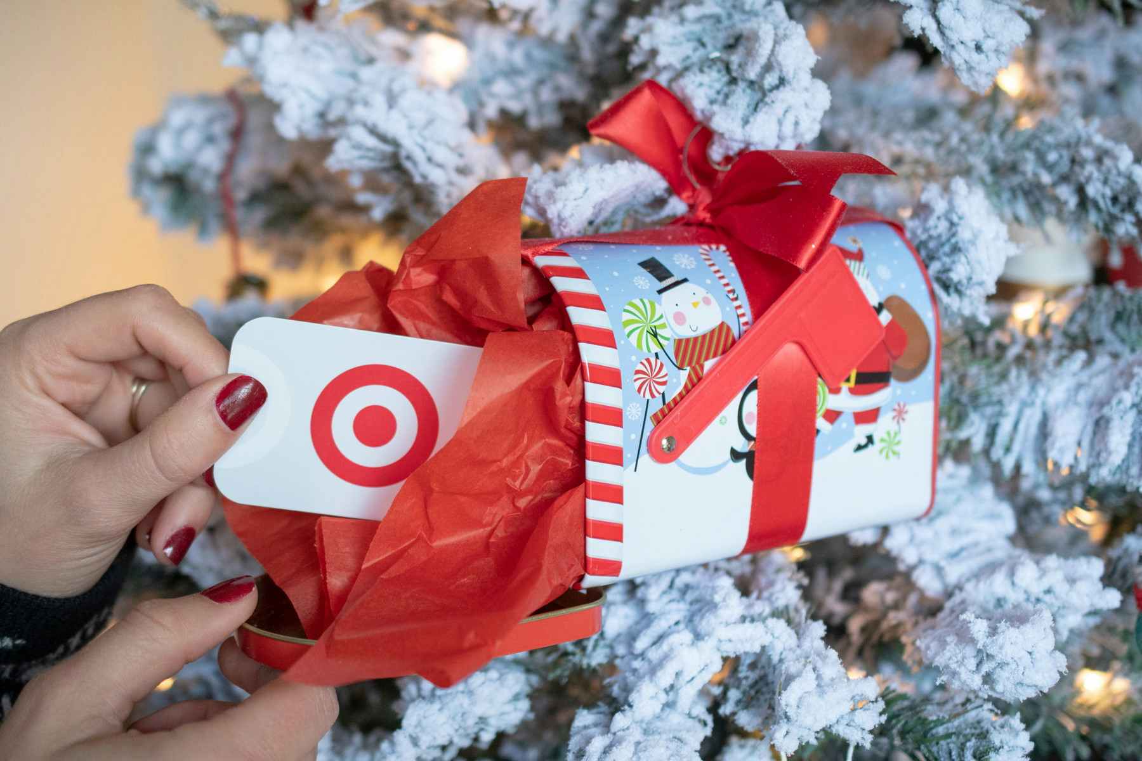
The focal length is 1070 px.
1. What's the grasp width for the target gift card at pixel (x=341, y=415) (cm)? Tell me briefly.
About 7.9 cm.
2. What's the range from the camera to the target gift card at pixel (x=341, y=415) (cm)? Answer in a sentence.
The target gift card at pixel (x=341, y=415) sits about 30.3 cm away.
